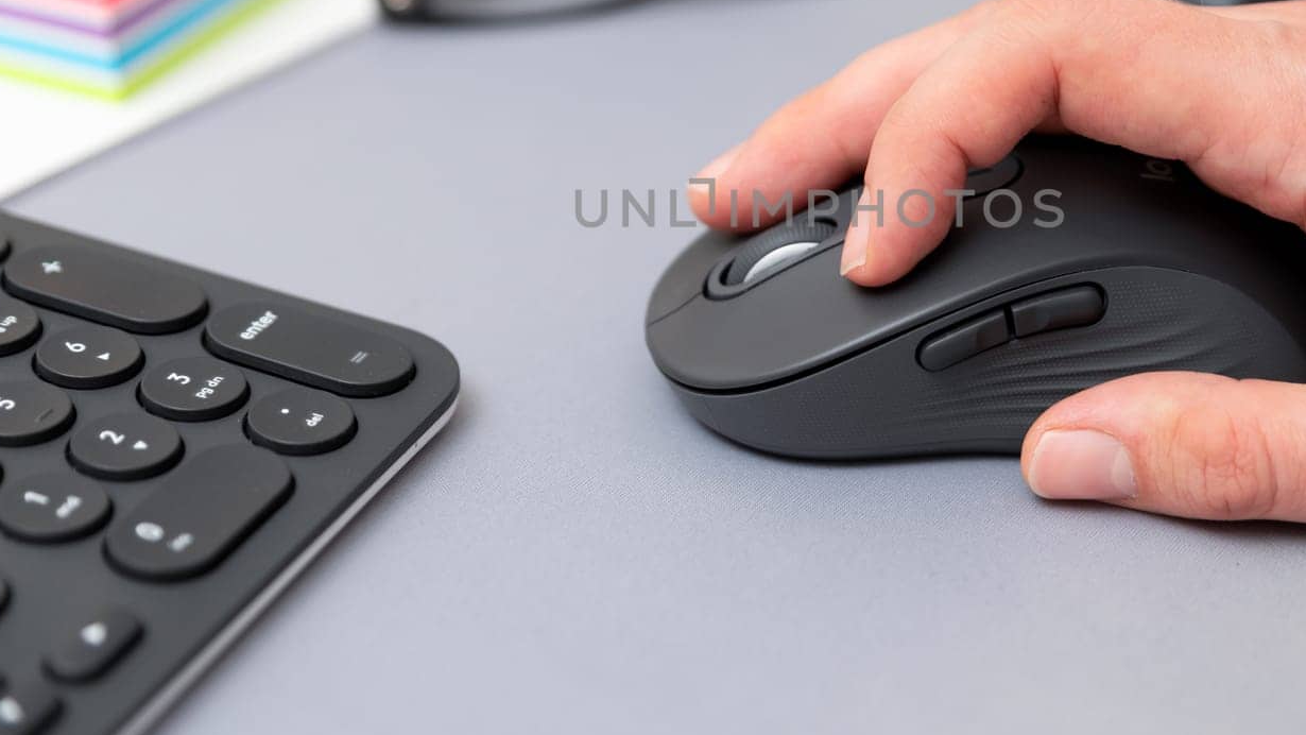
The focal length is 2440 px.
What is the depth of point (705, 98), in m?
0.48
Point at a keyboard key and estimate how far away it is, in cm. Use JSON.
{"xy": [308, 347], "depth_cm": 37.3}
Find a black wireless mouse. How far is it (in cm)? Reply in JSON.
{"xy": [987, 310], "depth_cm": 36.4}
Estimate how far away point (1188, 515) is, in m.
0.36
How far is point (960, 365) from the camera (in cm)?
36.7
